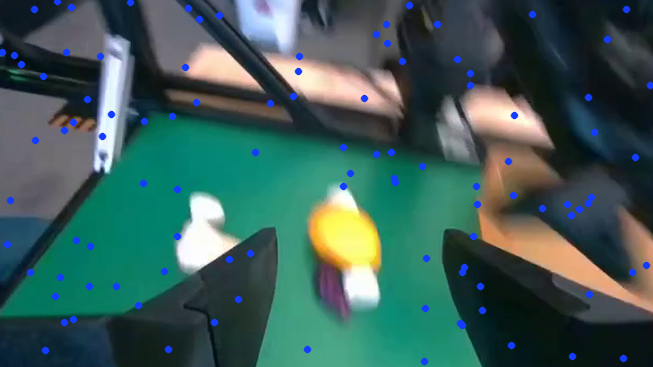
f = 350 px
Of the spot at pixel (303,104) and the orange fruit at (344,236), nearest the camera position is the orange fruit at (344,236).
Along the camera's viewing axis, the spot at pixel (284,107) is 44.8 cm out.
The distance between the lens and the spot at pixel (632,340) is 4.6 cm.
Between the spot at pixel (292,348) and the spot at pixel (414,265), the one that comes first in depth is the spot at pixel (292,348).
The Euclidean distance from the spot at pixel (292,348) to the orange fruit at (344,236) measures 10.4 cm.
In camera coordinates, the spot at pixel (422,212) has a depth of 40.6 cm.
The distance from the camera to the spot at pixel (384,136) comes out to 47.2 cm.
